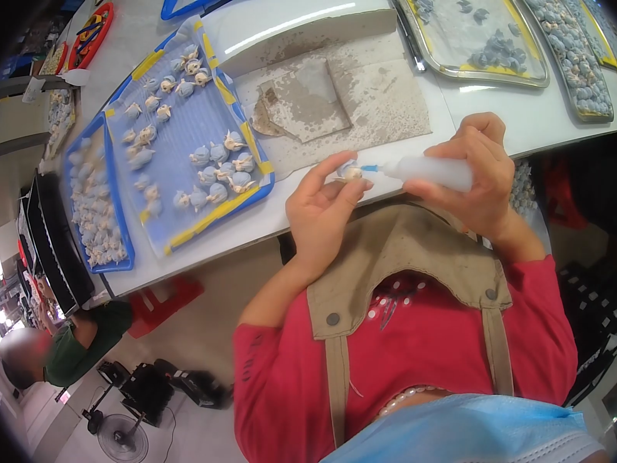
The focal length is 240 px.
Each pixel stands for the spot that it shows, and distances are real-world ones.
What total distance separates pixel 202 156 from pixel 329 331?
0.879 feet

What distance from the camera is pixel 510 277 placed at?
198 mm

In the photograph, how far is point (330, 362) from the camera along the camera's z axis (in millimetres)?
186

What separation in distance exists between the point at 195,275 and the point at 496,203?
1458mm

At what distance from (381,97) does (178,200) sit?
31.4cm

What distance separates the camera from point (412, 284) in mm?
222

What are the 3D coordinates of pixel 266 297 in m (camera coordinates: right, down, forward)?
(-0.059, 0.091, 0.317)

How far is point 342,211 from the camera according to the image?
0.233 m

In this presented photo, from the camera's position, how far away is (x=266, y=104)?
0.278 meters

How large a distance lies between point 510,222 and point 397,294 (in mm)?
147

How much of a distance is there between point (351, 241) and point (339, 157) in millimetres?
97

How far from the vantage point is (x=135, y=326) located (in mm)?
939

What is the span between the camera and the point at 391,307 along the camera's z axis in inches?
8.58

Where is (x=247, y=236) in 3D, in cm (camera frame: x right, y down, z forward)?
(-9.1, 0.7, 34.8)

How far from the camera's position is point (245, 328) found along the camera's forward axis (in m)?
0.327

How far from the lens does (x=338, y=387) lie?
0.548 ft

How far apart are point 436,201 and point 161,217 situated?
0.390 metres

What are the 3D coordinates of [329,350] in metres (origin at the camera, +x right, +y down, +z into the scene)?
(0.018, 0.108, 0.196)
